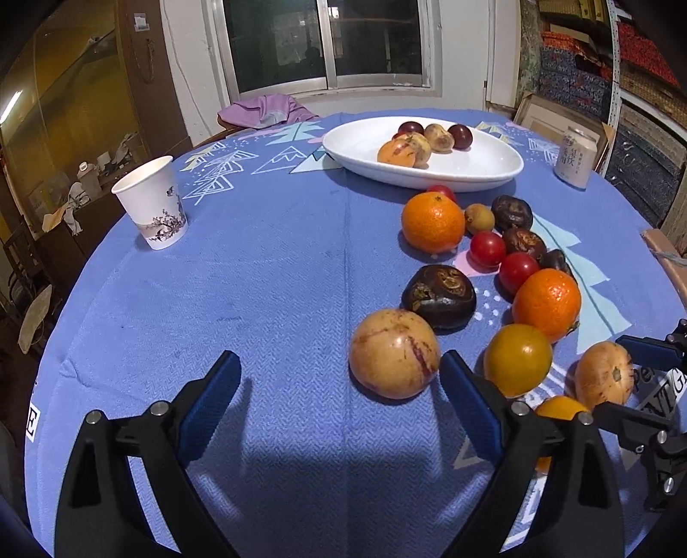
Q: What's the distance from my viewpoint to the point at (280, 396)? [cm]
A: About 12.7 centimeters from the camera.
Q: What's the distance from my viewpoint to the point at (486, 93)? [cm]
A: About 104.4 centimeters from the camera.
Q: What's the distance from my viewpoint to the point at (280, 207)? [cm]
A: About 25.6 centimeters from the camera.
